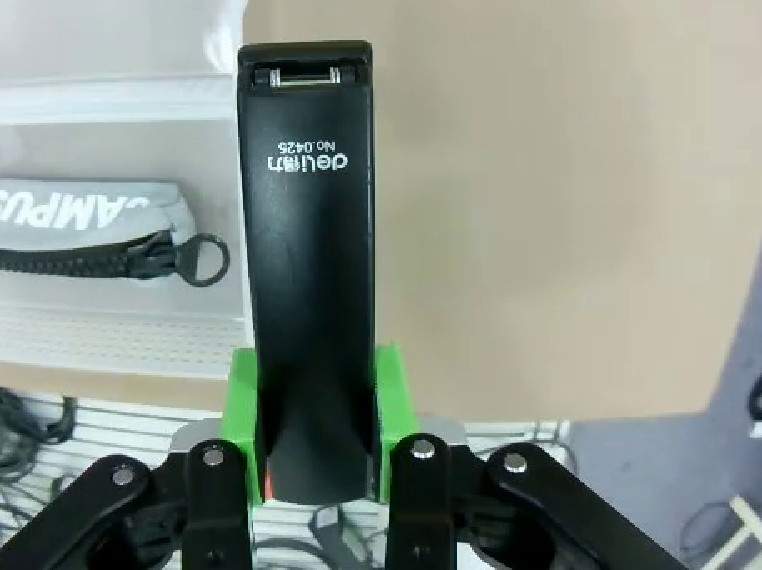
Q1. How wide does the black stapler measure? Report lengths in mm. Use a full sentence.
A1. The real width of the black stapler is roughly 28 millimetres.

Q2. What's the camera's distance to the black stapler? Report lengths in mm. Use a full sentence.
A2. The distance from the camera to the black stapler is 132 millimetres.

